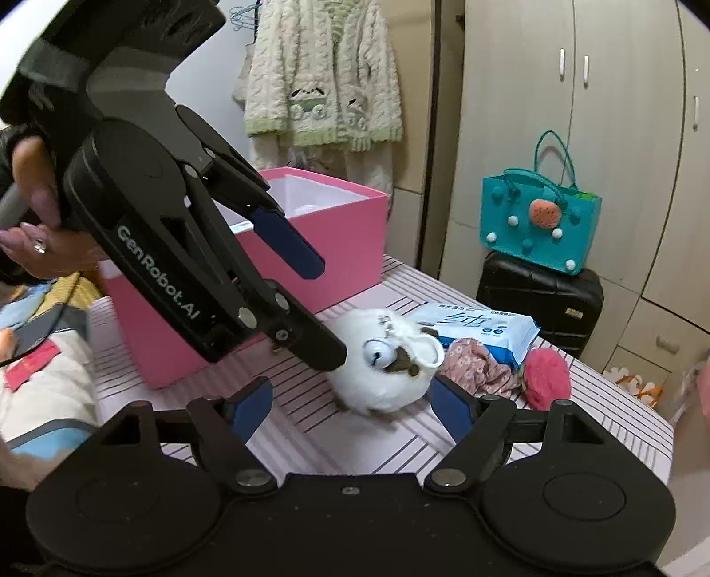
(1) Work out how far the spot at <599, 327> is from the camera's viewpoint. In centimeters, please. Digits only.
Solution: 83.5
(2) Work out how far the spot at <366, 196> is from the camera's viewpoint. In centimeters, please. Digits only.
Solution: 35.9
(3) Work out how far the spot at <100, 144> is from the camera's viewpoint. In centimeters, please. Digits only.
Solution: 6.5
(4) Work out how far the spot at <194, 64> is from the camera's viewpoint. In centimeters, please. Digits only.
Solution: 103.1
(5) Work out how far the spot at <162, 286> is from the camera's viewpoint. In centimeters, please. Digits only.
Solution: 8.2
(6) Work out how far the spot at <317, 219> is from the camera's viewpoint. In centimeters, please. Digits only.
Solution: 28.1
